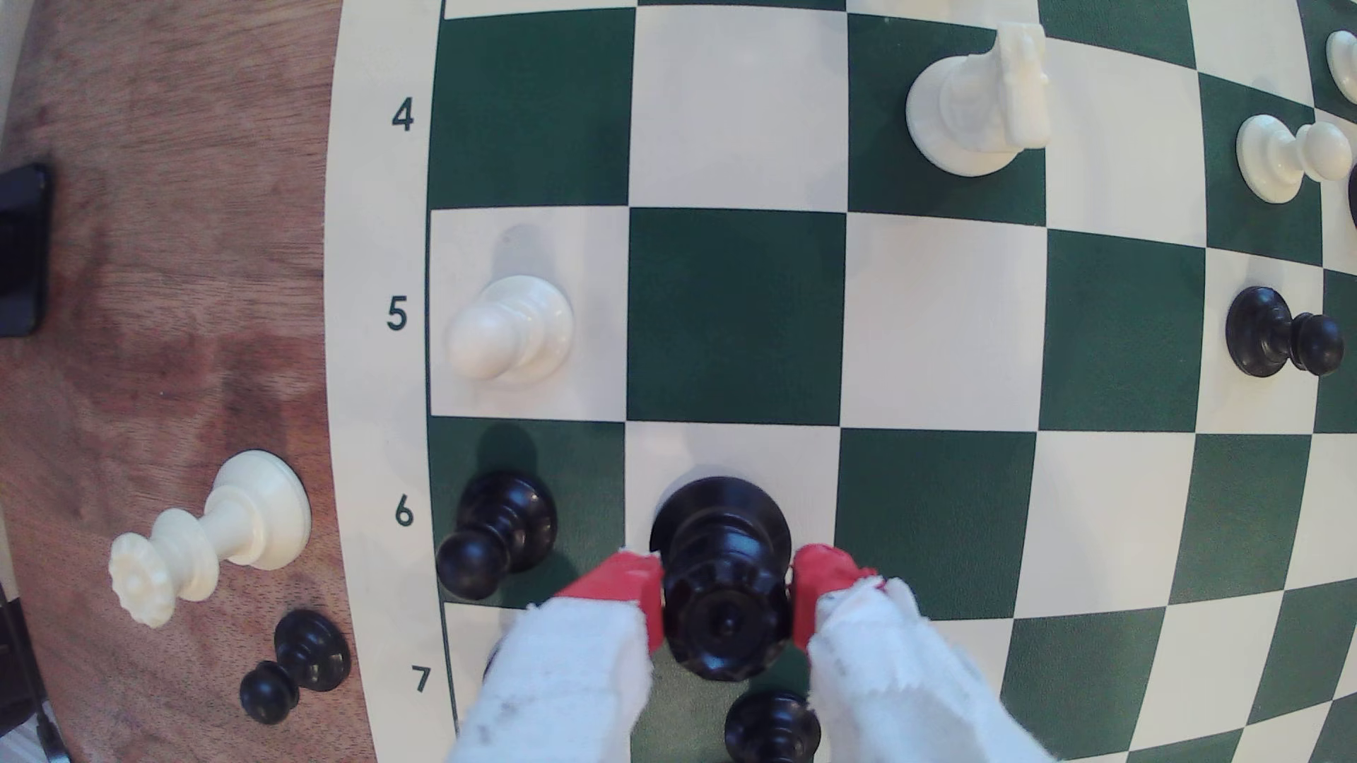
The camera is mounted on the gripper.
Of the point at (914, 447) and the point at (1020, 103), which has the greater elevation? the point at (1020, 103)
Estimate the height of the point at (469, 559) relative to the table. roughly 0.029 meters
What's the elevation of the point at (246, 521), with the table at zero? roughly 0.016 meters
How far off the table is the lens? roughly 0.147 meters
